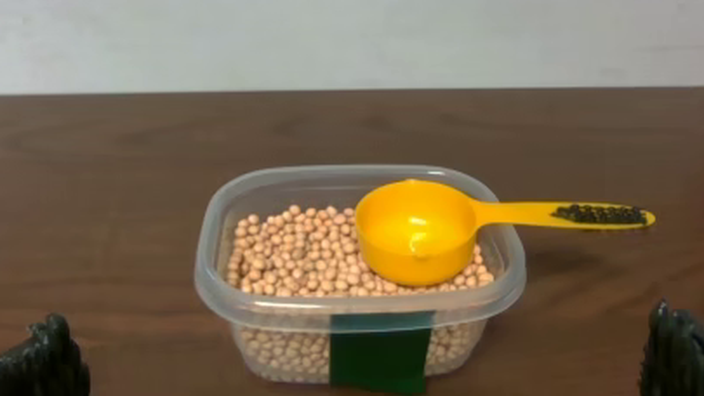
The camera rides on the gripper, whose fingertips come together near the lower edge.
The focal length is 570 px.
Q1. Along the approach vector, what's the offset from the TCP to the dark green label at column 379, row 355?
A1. 139 mm.

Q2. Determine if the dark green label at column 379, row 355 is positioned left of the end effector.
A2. Nope.

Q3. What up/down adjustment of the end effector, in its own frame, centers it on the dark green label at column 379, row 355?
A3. Down 121 mm.

